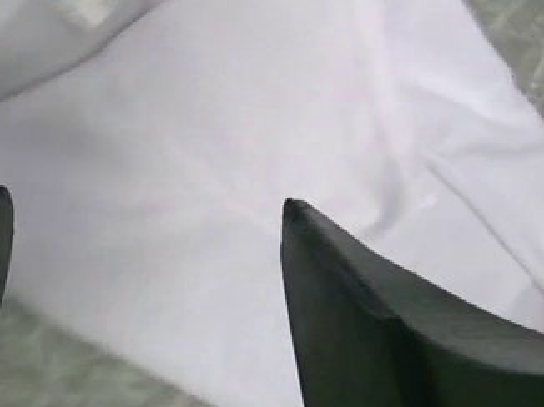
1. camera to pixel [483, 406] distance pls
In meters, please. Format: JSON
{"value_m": 0.058}
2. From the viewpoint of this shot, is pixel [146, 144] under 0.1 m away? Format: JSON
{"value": false}
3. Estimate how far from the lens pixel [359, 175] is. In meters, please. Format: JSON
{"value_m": 0.359}
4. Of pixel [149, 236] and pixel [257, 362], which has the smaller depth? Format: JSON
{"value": "pixel [149, 236]"}
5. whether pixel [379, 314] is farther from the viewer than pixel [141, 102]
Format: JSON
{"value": false}
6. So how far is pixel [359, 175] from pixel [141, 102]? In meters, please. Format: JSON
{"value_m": 0.145}
